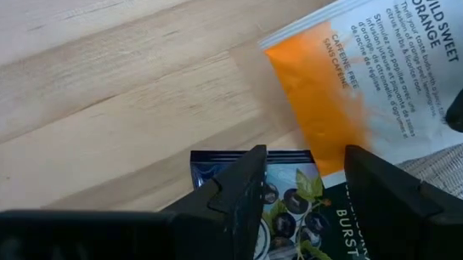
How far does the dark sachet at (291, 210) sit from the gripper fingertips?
2.1 centimetres.
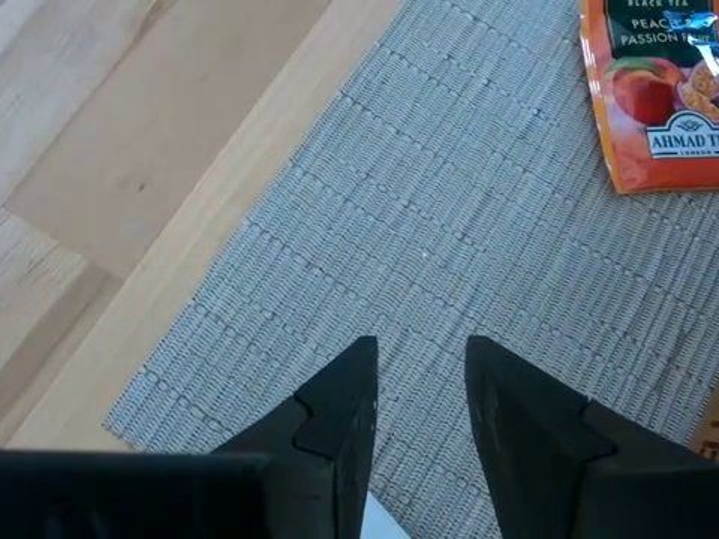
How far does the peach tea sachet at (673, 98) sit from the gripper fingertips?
15.1 centimetres.
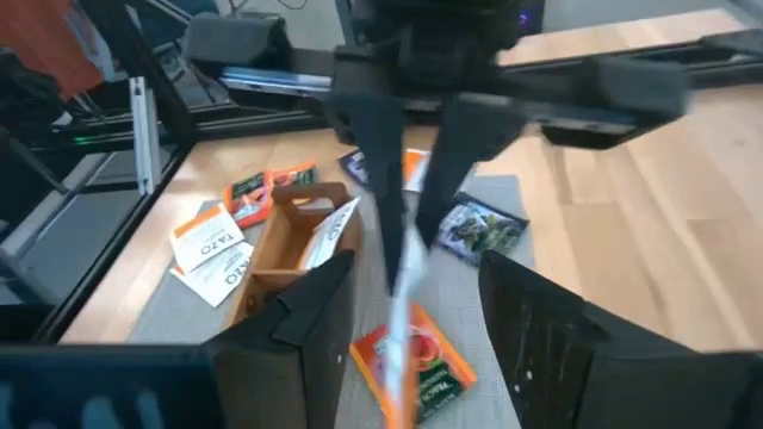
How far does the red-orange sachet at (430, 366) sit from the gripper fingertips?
19.2 centimetres.
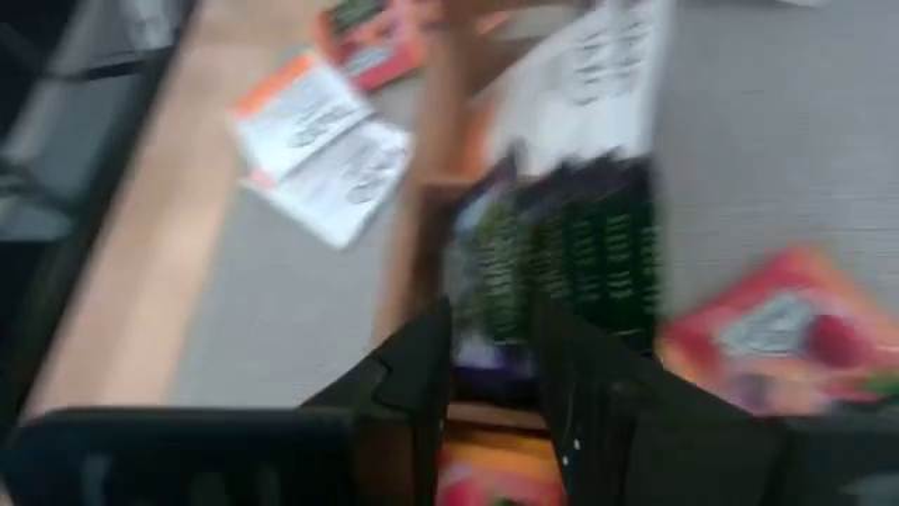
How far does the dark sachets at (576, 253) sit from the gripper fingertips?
2.8 centimetres.
